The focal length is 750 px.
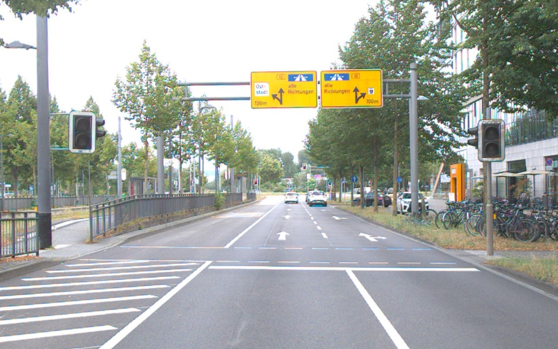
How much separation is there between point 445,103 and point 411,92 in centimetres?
609

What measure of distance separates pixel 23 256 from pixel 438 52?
29971 mm

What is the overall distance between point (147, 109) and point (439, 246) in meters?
15.7

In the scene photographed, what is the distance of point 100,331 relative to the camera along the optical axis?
8.27 meters

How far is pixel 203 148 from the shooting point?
52.1 m

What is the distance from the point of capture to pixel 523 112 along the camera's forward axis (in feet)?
76.8

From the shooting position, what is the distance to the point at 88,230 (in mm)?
24346

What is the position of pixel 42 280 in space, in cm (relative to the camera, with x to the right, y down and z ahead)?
(-402, 172, 1293)

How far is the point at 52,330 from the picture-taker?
8.46m

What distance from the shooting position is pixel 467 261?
16670mm

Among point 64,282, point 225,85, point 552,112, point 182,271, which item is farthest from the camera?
point 225,85

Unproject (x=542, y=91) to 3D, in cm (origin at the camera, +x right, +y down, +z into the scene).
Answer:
(739, -222, 2100)

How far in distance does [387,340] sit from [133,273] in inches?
285

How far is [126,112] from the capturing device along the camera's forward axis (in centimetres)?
3198

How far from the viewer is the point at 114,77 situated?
32227mm

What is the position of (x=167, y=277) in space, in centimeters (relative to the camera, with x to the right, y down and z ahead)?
(-199, 175, 1350)

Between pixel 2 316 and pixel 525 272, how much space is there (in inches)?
353

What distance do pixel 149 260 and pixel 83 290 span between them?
499cm

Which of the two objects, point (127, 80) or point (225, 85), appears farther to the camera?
point (225, 85)

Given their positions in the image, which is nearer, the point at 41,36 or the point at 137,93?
the point at 41,36

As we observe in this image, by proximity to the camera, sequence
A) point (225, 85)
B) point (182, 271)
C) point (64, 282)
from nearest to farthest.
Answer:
point (64, 282) → point (182, 271) → point (225, 85)

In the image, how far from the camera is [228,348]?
740 cm
